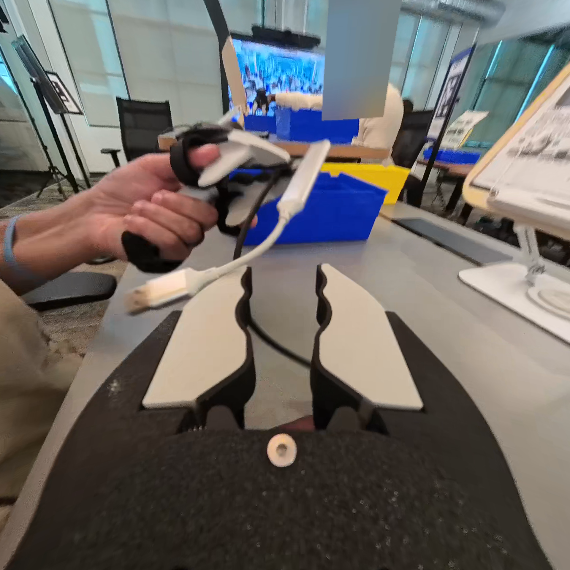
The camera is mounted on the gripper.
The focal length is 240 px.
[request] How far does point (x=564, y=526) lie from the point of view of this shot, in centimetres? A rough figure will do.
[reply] roughly 14 cm
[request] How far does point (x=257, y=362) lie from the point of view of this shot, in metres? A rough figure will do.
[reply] roughly 0.23 m
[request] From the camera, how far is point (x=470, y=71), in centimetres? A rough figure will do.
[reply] roughly 497 cm
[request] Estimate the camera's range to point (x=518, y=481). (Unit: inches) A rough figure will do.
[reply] roughly 6 in
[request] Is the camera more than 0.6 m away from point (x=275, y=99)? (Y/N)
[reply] Y
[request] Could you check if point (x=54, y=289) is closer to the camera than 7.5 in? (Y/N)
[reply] N
